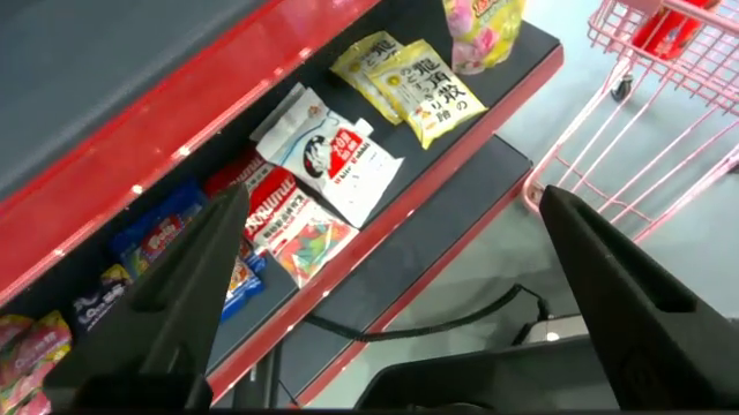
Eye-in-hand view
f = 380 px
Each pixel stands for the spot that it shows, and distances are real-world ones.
Q1. How far are the point at column 336, row 155 and the point at column 368, row 311 from each other?
A1. Straight line: 0.480 meters.

Q2. Taking 0.57 meters as the threshold, is the point at column 236, row 60 beyond it from the camera? Yes or no?
A2. No

Q3. What's the range from the camera to the point at column 336, row 155?
A3. About 0.610 meters.

Q4. What is the true 3D distance from the point at column 236, row 60 to the point at column 467, row 315?
A4. I get 0.927 meters.

Q5. For the point at column 132, row 25 and the point at column 467, row 315, whose distance to the camera is larger?
A5. That's the point at column 467, row 315.

